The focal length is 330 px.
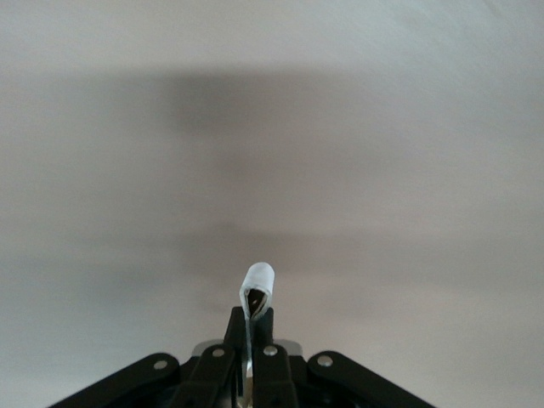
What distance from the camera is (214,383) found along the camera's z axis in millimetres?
93

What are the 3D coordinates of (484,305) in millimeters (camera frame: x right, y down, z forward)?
(138, 66, 214)

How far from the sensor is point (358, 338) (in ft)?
0.778

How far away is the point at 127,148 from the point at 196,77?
6.2cm

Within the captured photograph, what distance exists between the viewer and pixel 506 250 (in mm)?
196

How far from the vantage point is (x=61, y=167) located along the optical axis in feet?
0.682

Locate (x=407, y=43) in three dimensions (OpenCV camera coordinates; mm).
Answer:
(64, -78, 158)

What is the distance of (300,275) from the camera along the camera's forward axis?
0.724 ft

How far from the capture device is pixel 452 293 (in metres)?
0.213

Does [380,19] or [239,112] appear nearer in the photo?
[380,19]

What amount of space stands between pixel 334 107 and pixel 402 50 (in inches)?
1.63

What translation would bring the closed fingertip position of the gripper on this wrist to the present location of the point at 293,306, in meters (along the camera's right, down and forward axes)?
(0.025, 0.012, 0.068)

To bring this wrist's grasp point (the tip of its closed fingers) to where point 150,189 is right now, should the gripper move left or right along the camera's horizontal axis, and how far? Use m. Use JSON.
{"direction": "left", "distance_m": 0.068}

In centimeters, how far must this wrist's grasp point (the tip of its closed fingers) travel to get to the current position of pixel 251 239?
6.3

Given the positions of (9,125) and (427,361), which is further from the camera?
(427,361)

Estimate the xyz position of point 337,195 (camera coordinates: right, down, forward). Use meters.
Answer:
(0.038, -0.006, 0.194)

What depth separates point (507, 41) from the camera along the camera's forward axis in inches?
6.02

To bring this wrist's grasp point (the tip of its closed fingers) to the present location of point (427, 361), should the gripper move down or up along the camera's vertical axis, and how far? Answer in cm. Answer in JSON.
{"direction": "down", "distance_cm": 5.5}

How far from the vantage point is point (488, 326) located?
0.220 m

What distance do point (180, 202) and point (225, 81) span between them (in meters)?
0.080

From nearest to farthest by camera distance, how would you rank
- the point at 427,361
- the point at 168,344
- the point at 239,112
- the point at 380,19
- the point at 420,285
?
the point at 380,19 < the point at 239,112 < the point at 420,285 < the point at 427,361 < the point at 168,344

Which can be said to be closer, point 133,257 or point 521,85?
point 521,85

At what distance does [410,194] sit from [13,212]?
26.3 cm

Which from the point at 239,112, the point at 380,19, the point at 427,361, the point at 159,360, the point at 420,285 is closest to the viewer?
the point at 159,360

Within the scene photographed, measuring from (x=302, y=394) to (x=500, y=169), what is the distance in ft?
0.514

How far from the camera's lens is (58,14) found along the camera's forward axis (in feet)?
0.560
